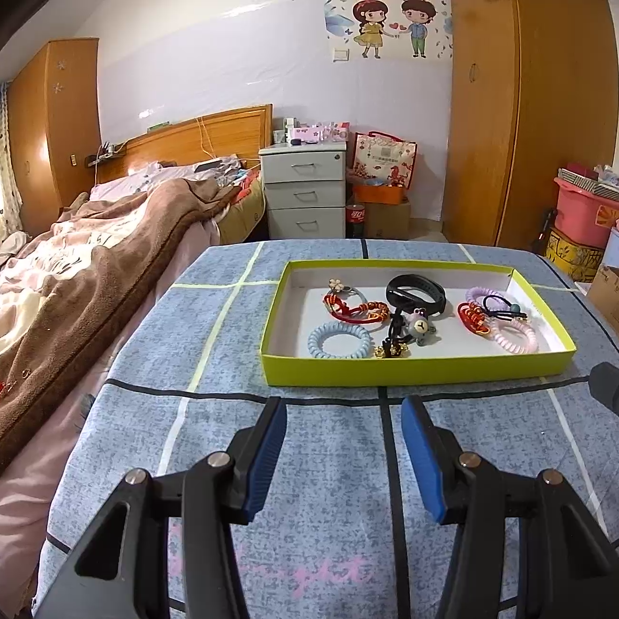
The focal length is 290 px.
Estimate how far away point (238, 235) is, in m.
1.078
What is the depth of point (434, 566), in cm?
11.6
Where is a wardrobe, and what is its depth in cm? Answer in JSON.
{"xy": [509, 106], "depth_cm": 69.4}
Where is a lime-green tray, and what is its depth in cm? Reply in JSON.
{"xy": [284, 370], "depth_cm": 21.1}
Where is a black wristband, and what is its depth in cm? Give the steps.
Location: (403, 299)
Edges: (386, 290), (445, 298)
Apparent size = √((445 − 386)² + (298 − 290)²) = 60 px
Actual size ≈ 6.2 cm
Depth = focal length × actual size / apparent size = 290 × 6.2 / 60 = 30.0 cm
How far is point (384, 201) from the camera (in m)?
1.517
